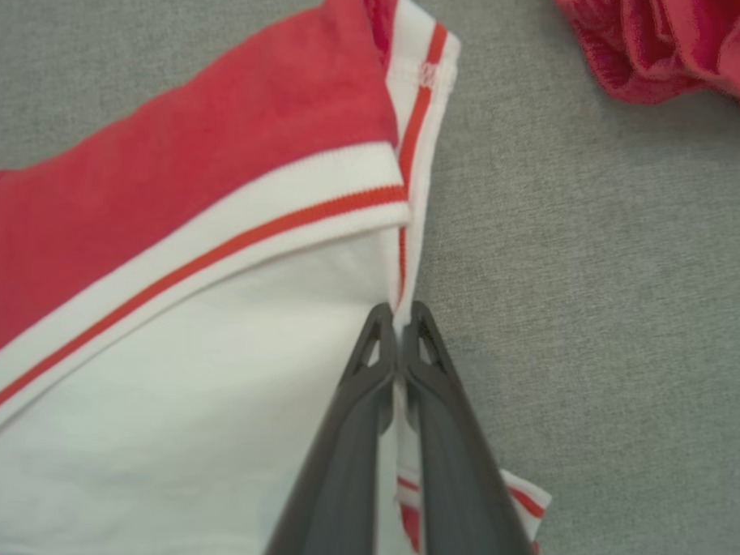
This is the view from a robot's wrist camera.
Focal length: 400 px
### What distance is the point at x=733, y=396 from the camera at? Round it.
I'd estimate 0.14m.

### which one closer to camera, the point at x=711, y=54 or the point at x=548, y=37?
The point at x=711, y=54 is the nearer one.

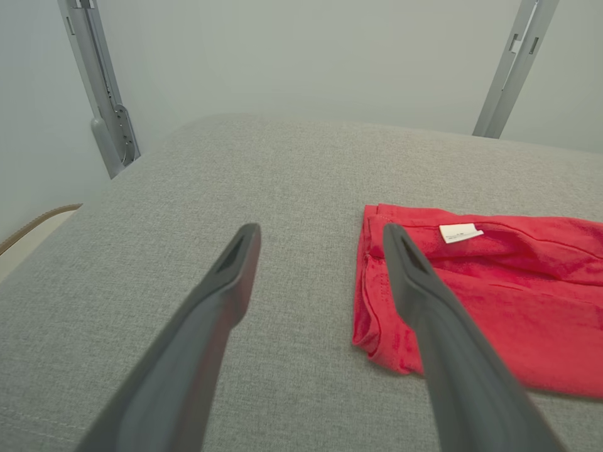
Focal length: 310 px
### What distance is the point at x=473, y=60 from the camera at? Round it.
I'd estimate 0.66m.

### which one closer to camera, the point at x=240, y=294 or the point at x=291, y=198?
The point at x=240, y=294 is the nearer one.

